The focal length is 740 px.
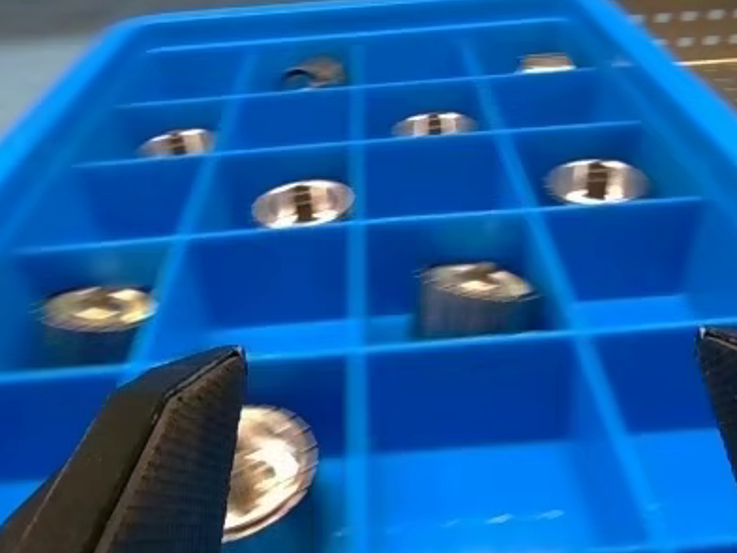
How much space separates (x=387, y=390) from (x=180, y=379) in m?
0.092

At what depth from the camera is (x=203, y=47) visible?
0.336m

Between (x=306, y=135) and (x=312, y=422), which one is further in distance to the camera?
(x=306, y=135)

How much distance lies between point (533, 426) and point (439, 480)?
1.03 inches

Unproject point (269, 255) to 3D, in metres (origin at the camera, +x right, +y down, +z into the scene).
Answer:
(-0.028, -0.006, 0.216)

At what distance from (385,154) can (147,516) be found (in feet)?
0.647

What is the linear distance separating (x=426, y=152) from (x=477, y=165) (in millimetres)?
18

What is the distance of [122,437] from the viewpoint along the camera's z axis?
7.5 centimetres

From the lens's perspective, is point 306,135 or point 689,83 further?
point 306,135

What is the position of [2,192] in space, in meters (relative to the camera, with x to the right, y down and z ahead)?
(-0.104, -0.024, 0.214)

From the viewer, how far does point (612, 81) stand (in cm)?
27.7

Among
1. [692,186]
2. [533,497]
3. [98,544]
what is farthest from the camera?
[692,186]

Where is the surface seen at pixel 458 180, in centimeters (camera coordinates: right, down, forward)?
(3.2, -3.4, 25.9)

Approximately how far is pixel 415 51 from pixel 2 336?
0.213m

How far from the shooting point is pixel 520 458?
0.180 metres

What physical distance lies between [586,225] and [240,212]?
0.384 ft

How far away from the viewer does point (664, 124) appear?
23.2 cm

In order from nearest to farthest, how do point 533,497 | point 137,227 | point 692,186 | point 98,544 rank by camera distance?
point 98,544 → point 533,497 → point 692,186 → point 137,227

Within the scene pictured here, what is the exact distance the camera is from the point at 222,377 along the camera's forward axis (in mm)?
96

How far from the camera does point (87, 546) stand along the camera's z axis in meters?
0.063

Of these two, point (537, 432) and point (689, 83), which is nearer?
point (537, 432)

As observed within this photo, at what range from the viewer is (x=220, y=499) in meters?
0.094

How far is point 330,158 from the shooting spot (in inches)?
10.02
